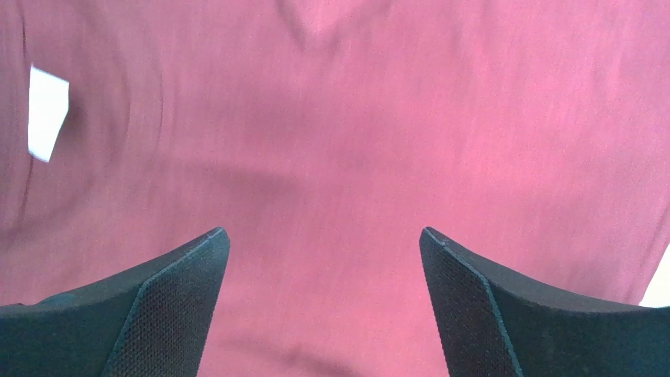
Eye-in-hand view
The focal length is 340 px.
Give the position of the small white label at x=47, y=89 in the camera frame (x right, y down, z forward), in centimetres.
(-16.2, -5.8, 18.9)
